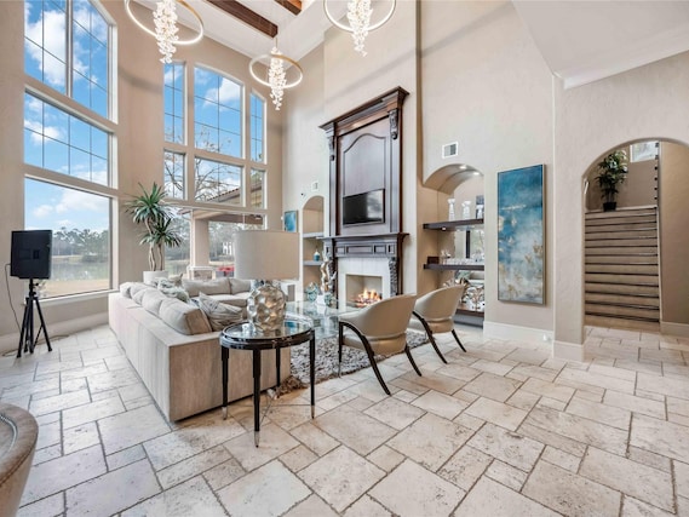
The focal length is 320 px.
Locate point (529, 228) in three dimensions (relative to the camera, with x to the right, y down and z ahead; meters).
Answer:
(2.43, -0.40, 4.15)

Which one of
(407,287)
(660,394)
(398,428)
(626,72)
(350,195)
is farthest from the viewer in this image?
(350,195)

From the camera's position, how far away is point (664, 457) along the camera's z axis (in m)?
1.85

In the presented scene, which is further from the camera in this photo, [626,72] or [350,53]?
[350,53]

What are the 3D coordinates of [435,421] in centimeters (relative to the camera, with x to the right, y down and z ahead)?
(65, 116, 225)

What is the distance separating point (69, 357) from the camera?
12.3ft

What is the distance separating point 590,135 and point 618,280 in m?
3.16

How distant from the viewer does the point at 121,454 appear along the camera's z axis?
75.8 inches

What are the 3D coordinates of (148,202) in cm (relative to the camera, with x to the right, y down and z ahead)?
(-367, -104, 602)

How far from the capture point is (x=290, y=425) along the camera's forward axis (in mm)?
2220

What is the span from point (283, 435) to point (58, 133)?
19.3 feet

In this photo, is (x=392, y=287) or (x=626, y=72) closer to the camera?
(x=626, y=72)

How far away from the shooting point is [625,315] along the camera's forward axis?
5060 mm

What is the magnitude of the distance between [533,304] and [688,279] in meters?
2.32

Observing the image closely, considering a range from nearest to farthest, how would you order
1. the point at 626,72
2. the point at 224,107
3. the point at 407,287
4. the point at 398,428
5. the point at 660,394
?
the point at 398,428 < the point at 660,394 < the point at 626,72 < the point at 407,287 < the point at 224,107

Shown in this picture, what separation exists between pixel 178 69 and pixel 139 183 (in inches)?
119

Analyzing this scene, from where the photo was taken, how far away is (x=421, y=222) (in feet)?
17.9

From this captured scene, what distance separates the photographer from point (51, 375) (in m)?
3.19

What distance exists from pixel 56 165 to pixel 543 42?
6.67 metres

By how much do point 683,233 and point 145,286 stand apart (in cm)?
734

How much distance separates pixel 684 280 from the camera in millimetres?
4400

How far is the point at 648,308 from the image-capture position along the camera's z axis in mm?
4873

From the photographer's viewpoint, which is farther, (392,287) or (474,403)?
(392,287)
